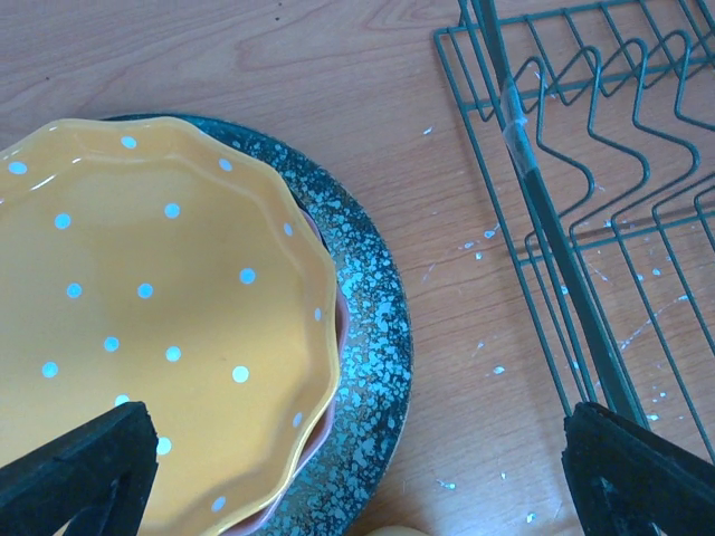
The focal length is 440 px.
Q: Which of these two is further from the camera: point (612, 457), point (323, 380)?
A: Point (323, 380)
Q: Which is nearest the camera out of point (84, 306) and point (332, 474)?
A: Point (84, 306)
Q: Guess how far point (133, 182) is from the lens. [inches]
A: 8.2 inches
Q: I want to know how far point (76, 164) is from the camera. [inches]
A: 8.1 inches
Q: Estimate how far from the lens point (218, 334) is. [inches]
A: 8.0 inches
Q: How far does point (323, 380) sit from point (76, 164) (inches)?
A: 6.1 inches
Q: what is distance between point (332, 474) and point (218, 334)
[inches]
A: 3.9 inches
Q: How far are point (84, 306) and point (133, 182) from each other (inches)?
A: 2.4 inches
